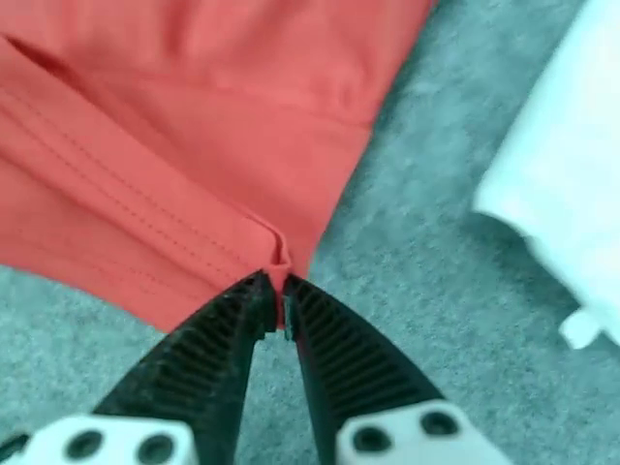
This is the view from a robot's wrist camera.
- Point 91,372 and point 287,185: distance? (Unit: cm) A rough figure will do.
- 11 centimeters.
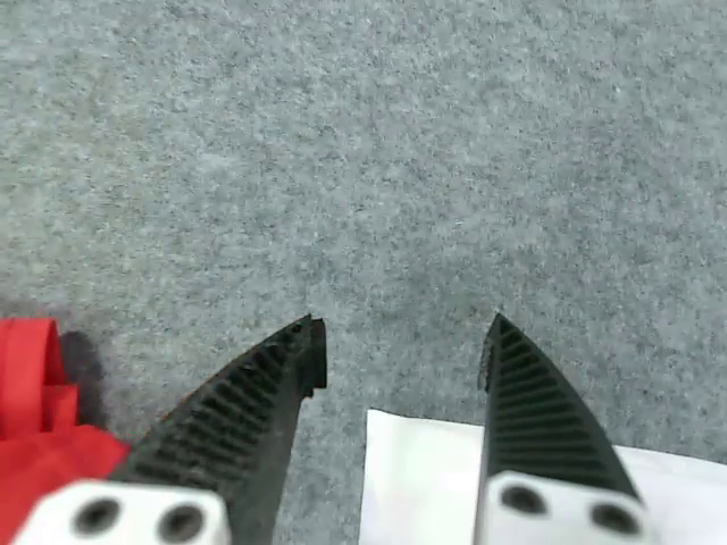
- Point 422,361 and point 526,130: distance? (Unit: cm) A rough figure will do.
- 11 centimeters.
